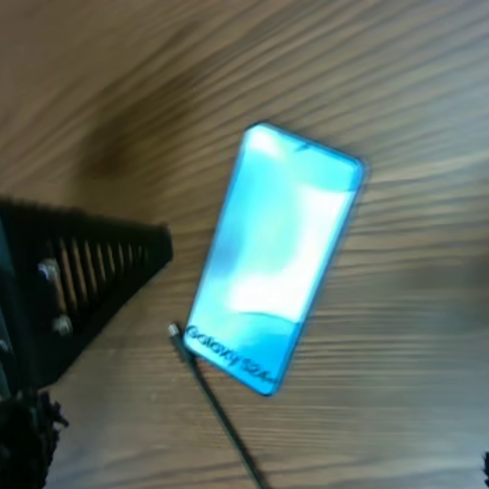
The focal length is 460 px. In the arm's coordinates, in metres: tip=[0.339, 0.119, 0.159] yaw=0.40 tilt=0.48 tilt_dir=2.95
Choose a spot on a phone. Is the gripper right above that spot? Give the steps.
Phone: at (297, 177)
Going straight down, the gripper lands at: (403, 267)
Gap right in the image: about -0.059 m
Gap up in the image: about 0.049 m
Image right, in the arm's axes = (cos(yaw), sin(yaw)) = (cos(0.40), sin(0.40)) = (0.921, 0.389)
Image up, in the arm's axes = (-sin(yaw), cos(yaw)) = (-0.389, 0.921)
Move = gap right * image right + gap up * image up = -0.059 * (0.921, 0.389) + 0.049 * (-0.389, 0.921) = (-0.073, 0.022) m
New position = tip + move = (0.339, 0.119) + (-0.073, 0.022) = (0.266, 0.141) m
Length of the move = sqrt((-0.073)^2 + 0.022^2) = 0.076 m
Lined up (within 0.02 m)? 0.076 >= 0.02, so no
